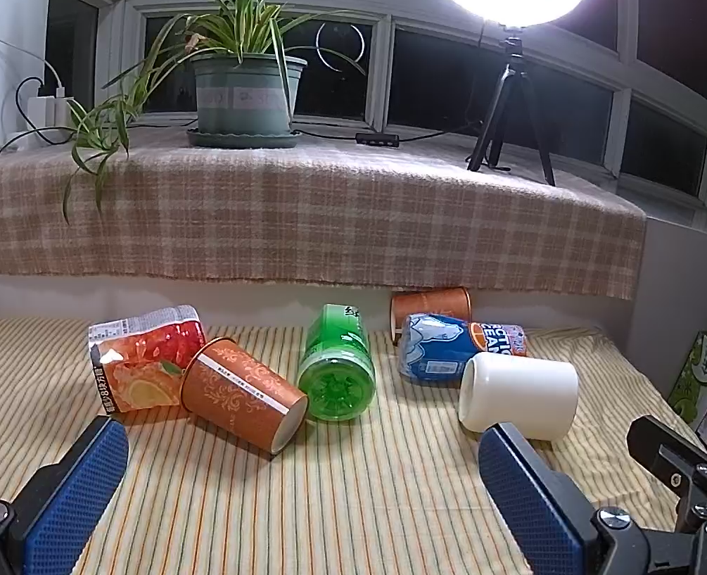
Could you tell me how far apart the surface at (199, 105) and the surface at (134, 408) really are? Report lengths in centimetres.
38.0 centimetres
What's the depth of the surface at (240, 523) in this frame? Report lengths in centimetres.
25.1 centimetres
Give me the range from the camera to the surface at (225, 568). Report lengths in centimetres.
21.6 centimetres
Does the surface at (199, 105) fall at a range of less than 77 centimetres from the camera? True or false?
true
How far from the camera would you say the surface at (15, 103) is? Report lengths in centimetres.
47.6 centimetres
For this image, determine the depth of the surface at (493, 397). Report lengths in centimetres.
33.7 centimetres
Quick sanity check: the surface at (546, 184) more than 130 centimetres out from the camera? True or false?
false
Report the depth value at the surface at (134, 408). Report lengths in centimetres.
30.7 centimetres
